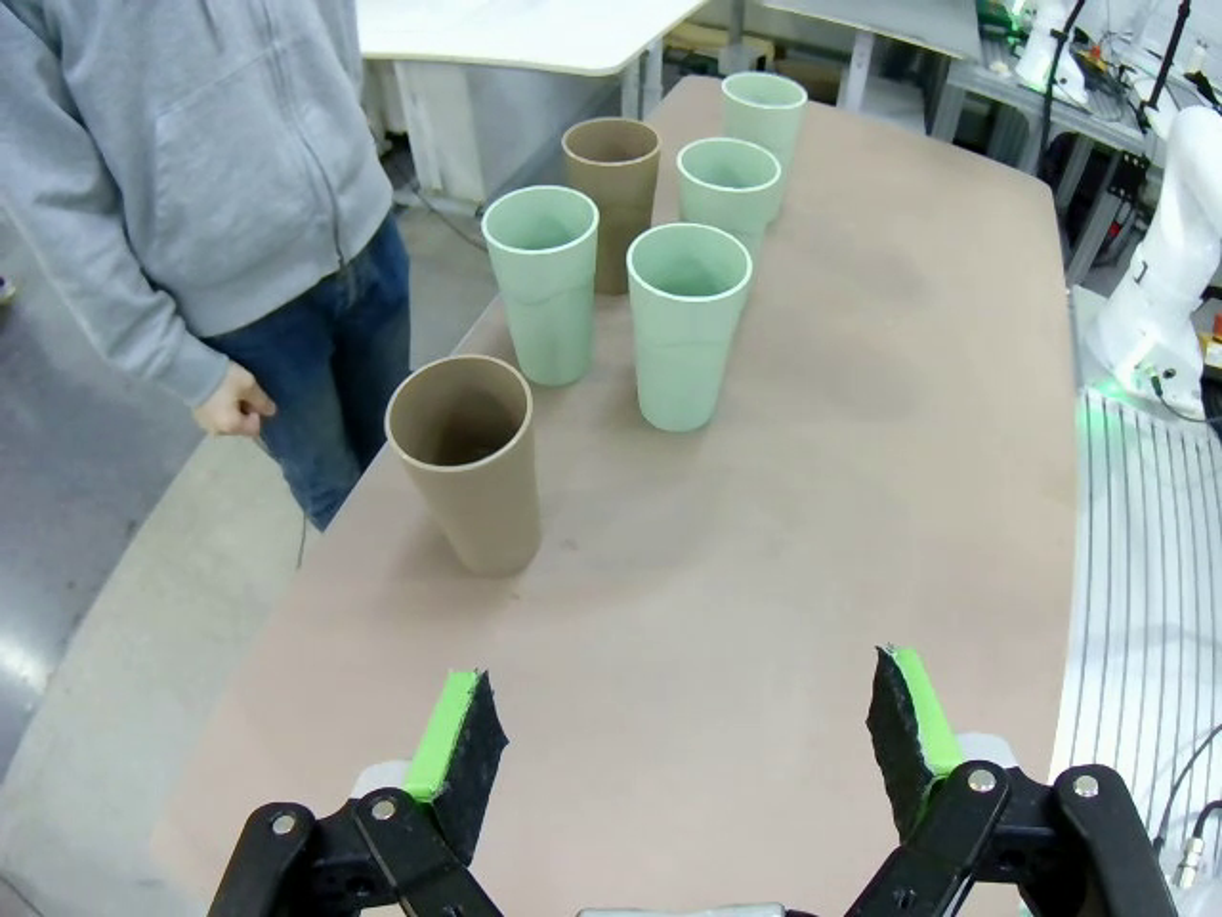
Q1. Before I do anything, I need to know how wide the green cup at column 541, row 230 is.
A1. 0.073m.

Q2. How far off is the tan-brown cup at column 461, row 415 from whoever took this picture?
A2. 0.450m.

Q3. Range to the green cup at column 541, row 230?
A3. 0.544m.

